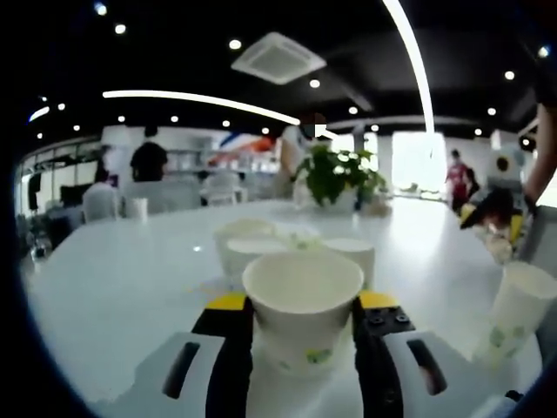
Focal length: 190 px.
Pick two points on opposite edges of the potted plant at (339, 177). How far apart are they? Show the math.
True span ~ 23.5 cm
Opposite edges: (336, 206), (343, 150)
Apparent span = sqrt((343 - 336)**2 + (206 - 150)**2) = 56 px
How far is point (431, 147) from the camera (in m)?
3.89
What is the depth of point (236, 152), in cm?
505.2
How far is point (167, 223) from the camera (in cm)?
56.6
